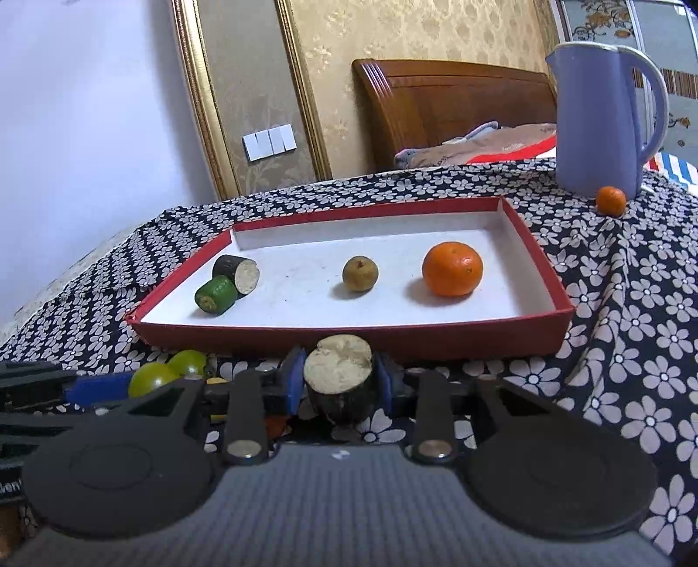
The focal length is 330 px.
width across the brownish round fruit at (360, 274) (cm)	2.8
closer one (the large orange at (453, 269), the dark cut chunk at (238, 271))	large orange
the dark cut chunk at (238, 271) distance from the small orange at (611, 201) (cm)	42.7
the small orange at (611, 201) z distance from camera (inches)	11.1
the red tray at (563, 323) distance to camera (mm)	146
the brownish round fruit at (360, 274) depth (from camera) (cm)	24.7
